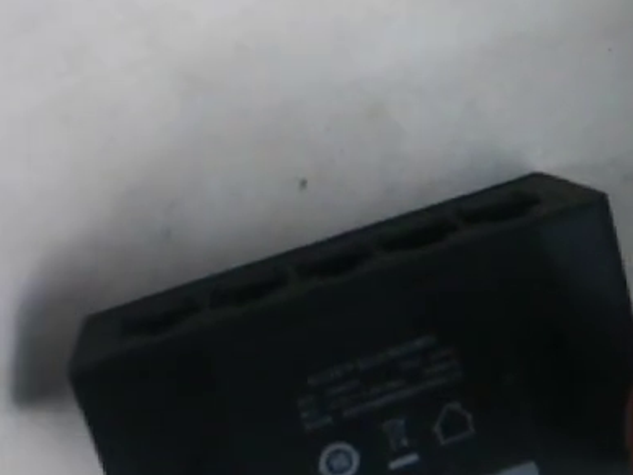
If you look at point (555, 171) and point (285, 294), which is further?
point (555, 171)

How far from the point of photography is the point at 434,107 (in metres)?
0.135

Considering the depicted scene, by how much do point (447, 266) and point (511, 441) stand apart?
2.9cm

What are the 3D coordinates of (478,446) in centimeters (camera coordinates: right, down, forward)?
(2.4, 3.1, 12.4)

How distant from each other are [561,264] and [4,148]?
0.286ft

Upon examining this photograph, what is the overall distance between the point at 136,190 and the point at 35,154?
1.7 centimetres

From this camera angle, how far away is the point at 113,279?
13.3cm

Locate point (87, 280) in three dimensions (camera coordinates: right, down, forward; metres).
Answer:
(-0.037, 0.007, 0.132)

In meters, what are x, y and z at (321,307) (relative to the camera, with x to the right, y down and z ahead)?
(0.001, 0.010, 0.116)

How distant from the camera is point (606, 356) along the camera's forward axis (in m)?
0.125

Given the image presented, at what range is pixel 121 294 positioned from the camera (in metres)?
0.133

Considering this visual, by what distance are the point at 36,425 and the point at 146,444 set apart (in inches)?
1.17

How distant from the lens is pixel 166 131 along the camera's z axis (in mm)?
129

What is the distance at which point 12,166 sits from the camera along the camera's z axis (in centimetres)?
12.6

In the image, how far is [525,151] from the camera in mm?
139

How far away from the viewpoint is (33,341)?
0.436 ft

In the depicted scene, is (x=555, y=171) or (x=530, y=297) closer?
(x=530, y=297)

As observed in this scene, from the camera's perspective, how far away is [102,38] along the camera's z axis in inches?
4.89

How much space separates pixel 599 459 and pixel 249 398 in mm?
55

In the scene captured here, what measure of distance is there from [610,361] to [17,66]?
0.333ft
